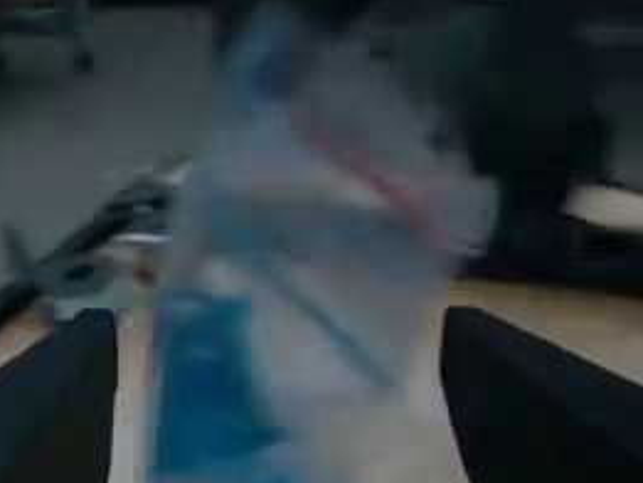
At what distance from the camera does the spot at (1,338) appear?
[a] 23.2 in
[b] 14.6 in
a
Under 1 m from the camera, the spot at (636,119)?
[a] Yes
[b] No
b
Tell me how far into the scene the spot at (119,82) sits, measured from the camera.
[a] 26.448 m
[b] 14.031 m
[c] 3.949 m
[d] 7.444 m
c
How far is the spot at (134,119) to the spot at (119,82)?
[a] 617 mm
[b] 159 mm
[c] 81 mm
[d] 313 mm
a
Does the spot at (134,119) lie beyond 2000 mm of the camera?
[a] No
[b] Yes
b
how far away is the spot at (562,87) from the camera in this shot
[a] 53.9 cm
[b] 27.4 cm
a
